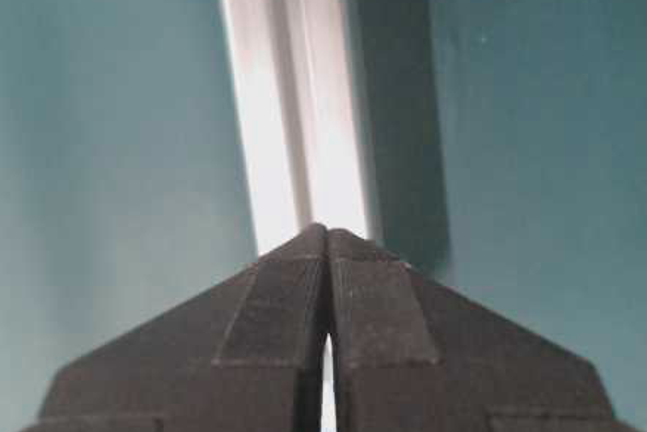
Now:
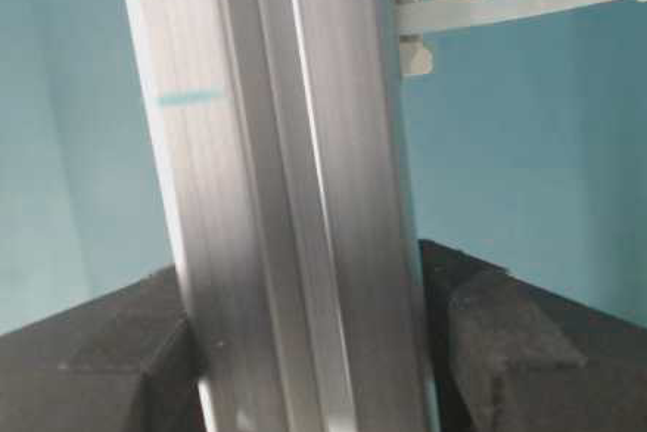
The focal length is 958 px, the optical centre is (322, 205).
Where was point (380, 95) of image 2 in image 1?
moved
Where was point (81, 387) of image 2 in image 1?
on the gripper
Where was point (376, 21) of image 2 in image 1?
moved
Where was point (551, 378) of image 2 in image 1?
on the gripper
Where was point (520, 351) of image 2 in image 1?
on the gripper
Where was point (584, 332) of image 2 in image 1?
on the gripper
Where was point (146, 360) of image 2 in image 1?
on the gripper
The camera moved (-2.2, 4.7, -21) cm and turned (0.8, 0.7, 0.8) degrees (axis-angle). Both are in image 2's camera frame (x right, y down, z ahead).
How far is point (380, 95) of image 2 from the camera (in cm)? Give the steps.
Same point in image 1: it moved, so can't triangulate
Estimated depth ≈ 11.4 cm
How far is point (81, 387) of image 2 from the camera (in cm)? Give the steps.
Same point in image 1: it moves with the camera, so can't triangulate
Estimated depth ≈ 8.7 cm
